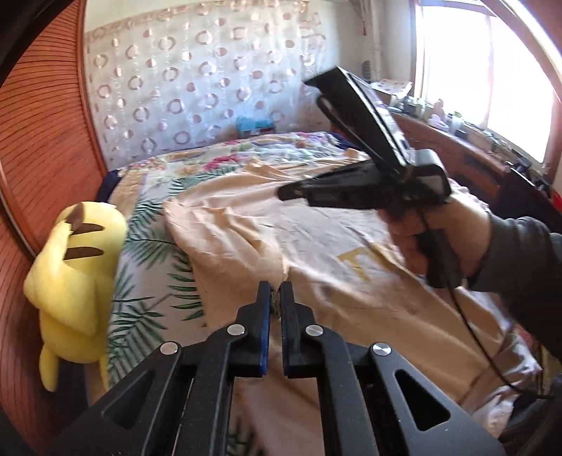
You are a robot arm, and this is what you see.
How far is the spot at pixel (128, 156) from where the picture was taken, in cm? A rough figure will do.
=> 155 cm
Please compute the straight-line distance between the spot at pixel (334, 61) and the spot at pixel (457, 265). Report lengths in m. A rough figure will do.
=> 2.33 m
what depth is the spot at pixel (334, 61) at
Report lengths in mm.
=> 1588 mm
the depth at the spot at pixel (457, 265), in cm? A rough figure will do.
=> 14 cm
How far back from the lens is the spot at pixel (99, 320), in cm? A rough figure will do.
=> 26 cm
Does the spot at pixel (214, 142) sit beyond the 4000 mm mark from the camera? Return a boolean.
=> false
